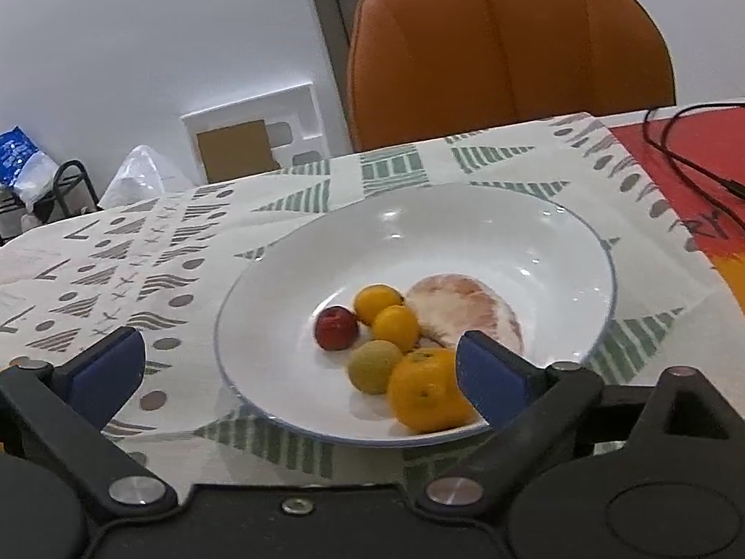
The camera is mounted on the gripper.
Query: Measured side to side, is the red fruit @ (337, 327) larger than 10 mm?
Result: Yes
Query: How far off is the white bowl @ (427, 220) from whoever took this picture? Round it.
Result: 34 cm
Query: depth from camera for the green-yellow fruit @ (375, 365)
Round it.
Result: 24 cm
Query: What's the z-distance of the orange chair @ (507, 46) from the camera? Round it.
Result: 72 cm
